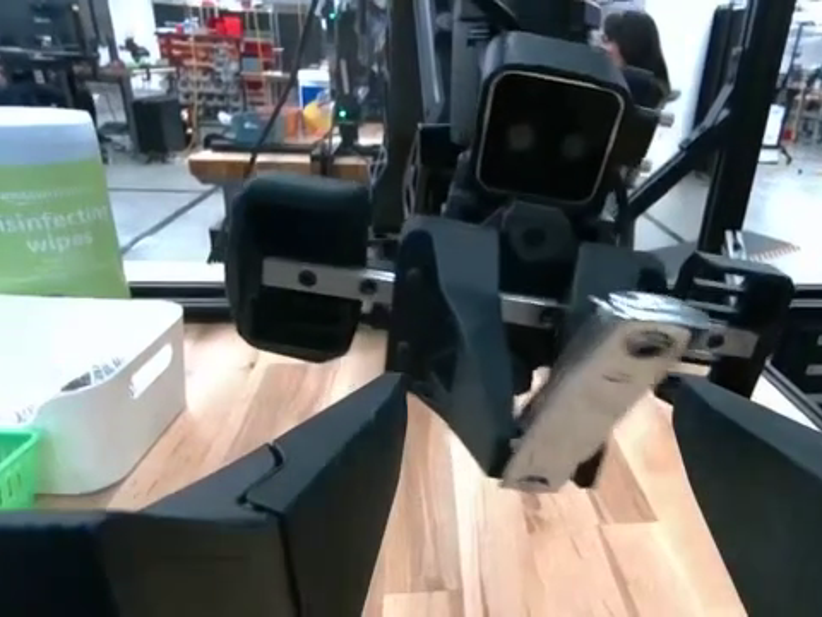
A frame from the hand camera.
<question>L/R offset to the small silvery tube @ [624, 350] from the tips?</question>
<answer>Right by 13 millimeters.</answer>
